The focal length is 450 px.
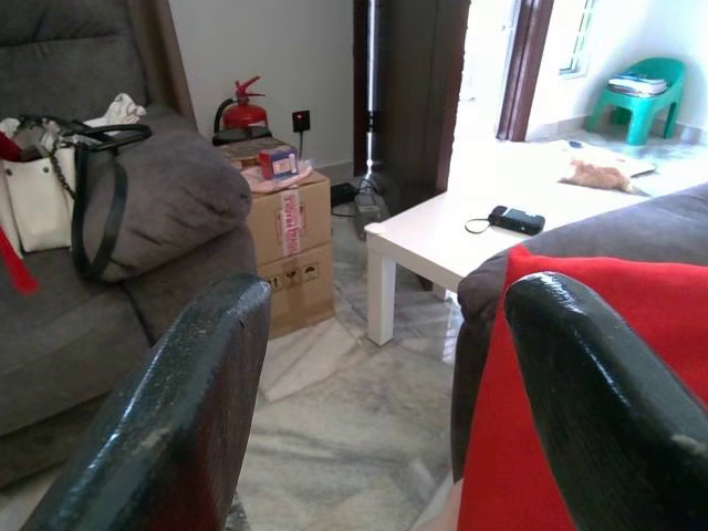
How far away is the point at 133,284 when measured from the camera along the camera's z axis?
721 mm

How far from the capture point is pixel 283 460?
2.907 ft

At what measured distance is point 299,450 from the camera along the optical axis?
90.3cm

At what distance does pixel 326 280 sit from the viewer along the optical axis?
116.4 centimetres

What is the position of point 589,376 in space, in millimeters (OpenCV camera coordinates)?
(36, 17, 68)

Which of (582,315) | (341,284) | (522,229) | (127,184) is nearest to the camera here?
(582,315)

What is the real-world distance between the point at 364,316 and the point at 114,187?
0.712m

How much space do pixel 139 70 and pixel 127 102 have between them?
12.7 cm

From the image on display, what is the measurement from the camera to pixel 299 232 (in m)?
1.062

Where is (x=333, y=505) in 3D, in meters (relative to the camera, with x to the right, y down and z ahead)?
(-0.036, 0.443, 0.814)

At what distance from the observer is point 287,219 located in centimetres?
103.1

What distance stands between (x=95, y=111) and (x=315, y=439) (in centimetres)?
84.9

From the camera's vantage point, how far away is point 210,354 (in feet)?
0.213

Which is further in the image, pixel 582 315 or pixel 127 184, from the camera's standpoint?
pixel 127 184

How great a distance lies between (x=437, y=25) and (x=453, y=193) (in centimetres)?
38.8

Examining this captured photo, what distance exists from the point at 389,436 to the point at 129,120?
86.5 cm

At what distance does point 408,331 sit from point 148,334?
0.646m

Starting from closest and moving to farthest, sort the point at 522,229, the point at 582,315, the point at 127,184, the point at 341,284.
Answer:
1. the point at 582,315
2. the point at 127,184
3. the point at 522,229
4. the point at 341,284

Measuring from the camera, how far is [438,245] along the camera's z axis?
3.002 ft

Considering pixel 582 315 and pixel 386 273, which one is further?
pixel 386 273

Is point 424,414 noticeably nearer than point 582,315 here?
No

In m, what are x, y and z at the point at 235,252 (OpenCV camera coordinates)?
(-0.209, -0.018, 0.793)

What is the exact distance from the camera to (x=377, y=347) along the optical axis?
1.133 metres
